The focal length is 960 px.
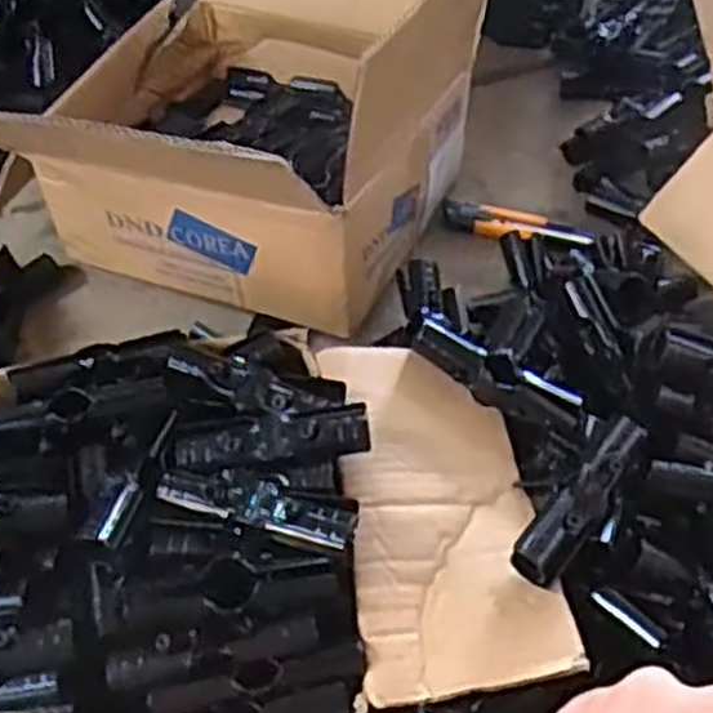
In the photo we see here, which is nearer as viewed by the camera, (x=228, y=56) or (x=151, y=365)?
(x=151, y=365)

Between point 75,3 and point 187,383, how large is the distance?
58.1 centimetres

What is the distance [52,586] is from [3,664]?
0.052 metres

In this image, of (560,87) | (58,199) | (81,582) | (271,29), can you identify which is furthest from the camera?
(560,87)

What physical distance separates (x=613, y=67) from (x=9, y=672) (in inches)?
33.80

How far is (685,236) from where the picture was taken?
0.857m

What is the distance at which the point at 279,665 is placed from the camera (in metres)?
0.588

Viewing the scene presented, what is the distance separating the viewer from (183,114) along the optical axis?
3.418ft

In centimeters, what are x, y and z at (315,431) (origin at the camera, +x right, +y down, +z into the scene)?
(-2.8, 5.0, 64.2)

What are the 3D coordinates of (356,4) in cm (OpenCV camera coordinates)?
(0.0, -35.0, 94.7)

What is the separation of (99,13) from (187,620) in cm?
76.4

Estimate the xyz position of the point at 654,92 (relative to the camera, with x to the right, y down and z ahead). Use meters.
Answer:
(0.314, -0.279, 1.023)

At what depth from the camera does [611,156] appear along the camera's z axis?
3.296 ft

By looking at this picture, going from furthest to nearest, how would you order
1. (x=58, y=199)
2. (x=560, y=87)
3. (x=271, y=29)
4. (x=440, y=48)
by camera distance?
(x=560, y=87) → (x=271, y=29) → (x=58, y=199) → (x=440, y=48)

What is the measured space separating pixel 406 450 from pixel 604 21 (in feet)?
2.285

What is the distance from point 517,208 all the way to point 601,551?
451 millimetres

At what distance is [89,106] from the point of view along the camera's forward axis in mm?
939

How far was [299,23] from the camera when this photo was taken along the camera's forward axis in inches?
38.60

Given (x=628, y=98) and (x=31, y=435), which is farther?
(x=628, y=98)

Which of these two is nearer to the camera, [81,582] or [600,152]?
[81,582]

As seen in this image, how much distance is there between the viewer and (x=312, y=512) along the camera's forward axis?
23.94 inches

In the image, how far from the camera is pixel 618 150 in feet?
3.287

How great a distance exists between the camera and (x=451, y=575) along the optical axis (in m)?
0.644
